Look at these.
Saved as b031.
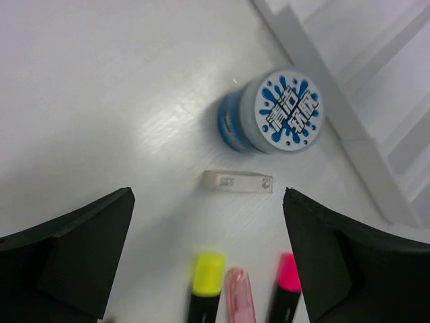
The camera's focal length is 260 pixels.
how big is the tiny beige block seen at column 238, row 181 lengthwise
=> 6.4 cm
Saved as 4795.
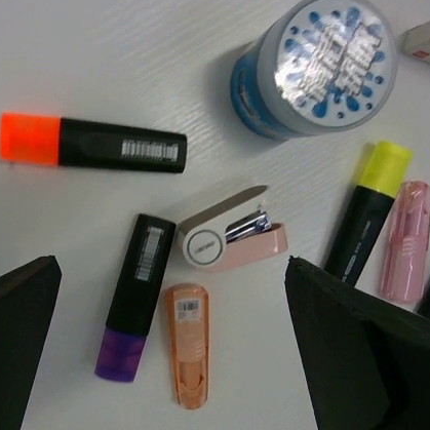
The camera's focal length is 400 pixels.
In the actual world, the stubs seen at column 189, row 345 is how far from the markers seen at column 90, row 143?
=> 13.8 cm
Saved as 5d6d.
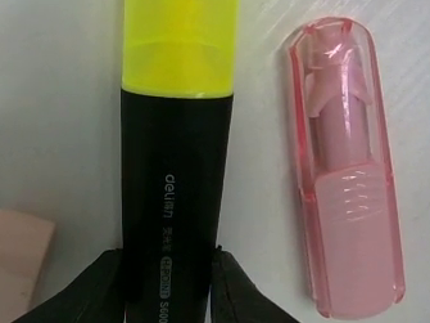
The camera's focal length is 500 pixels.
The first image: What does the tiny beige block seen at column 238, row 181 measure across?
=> 1.7 cm
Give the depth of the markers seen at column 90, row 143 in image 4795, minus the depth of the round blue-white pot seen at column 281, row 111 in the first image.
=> 4.0 cm
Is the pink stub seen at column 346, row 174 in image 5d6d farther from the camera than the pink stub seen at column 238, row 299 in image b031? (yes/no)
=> no
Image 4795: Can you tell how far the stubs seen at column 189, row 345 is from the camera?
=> 25.4 cm
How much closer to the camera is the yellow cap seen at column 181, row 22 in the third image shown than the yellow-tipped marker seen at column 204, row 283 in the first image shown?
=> 12.1 cm
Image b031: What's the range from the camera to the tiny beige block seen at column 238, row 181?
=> 22.1 cm
